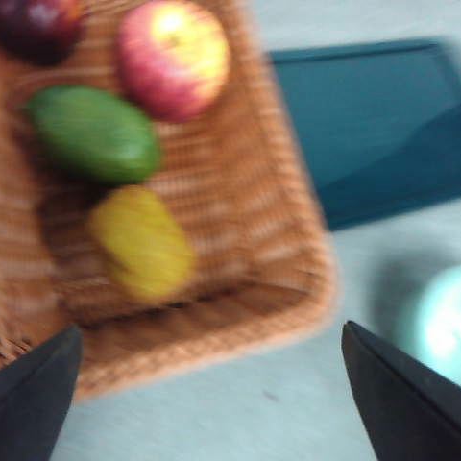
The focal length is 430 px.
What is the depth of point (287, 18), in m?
0.403
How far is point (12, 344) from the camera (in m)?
0.211
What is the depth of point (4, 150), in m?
0.268
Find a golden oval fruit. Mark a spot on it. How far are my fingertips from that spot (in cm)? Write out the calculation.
Where the fingertips would meet: at (217, 335), depth ≈ 12.3 cm
Golden oval fruit: at (141, 243), depth ≈ 24.6 cm
Ahead = object depth - fingertip depth = 24.6 - 12.3 = 12.3 cm
Right of the fingertips ≈ -4.2 cm
Down from the fingertips ≈ -2.3 cm
Total distance = sqrt(ahead^2 + right^2 + down^2) = sqrt(12.3^2 + (-4.2)^2 + (-2.3)^2) = 13.2 cm
